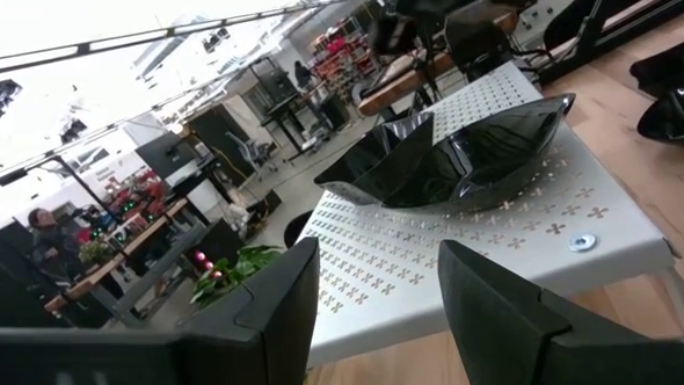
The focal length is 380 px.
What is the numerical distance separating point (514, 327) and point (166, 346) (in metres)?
0.06

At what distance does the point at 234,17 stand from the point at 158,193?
213.2 cm

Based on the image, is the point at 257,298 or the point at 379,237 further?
the point at 379,237

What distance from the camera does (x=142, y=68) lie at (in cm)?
402.9

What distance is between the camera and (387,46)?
453 millimetres

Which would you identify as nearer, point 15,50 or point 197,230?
point 15,50

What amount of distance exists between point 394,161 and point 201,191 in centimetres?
379.6

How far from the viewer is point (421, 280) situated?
21.3cm

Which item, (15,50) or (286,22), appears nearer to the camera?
(15,50)

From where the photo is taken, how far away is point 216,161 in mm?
4104

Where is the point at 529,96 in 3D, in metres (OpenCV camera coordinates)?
(0.140, -0.071, 0.275)

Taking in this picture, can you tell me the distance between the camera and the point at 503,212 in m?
0.21

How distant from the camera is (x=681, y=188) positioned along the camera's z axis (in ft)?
0.96

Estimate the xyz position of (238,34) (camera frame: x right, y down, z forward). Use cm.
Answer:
(-117.4, -179.6, 427.1)

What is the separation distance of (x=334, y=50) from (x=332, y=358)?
4.56 metres

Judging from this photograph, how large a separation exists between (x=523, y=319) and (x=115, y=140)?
449.3 cm

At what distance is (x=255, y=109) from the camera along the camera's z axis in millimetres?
4425

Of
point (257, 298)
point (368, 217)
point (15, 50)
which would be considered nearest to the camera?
point (257, 298)

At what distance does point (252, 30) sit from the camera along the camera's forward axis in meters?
4.30

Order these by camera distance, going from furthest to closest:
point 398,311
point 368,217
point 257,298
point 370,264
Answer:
point 368,217 > point 370,264 > point 398,311 > point 257,298

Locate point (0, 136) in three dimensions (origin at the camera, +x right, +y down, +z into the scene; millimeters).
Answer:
(-3223, -532, 3594)

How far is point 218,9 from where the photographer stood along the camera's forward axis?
4.10 meters

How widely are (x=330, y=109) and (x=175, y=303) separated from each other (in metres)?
2.70
